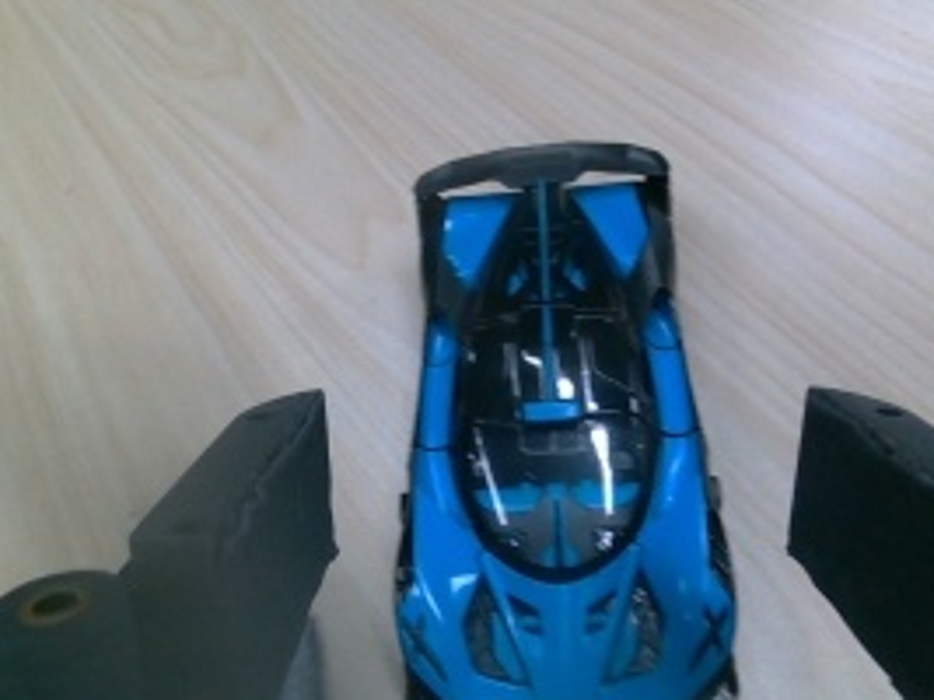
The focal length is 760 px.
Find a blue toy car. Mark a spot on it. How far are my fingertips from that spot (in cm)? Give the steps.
Where the fingertips would meet: at (555, 439), depth ~ 11.2 cm
Blue toy car: at (564, 568), depth ~ 15.0 cm
Ahead = object depth - fingertip depth = 15.0 - 11.2 = 3.8 cm
Right of the fingertips ~ 0.5 cm
Down from the fingertips ~ 2.8 cm
Straight-line distance = sqrt(ahead**2 + right**2 + down**2) = sqrt(3.8**2 + 0.5**2 + 2.8**2) = 4.7 cm
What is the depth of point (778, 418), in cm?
19.0
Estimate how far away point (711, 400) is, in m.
0.195
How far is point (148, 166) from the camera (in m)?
0.281
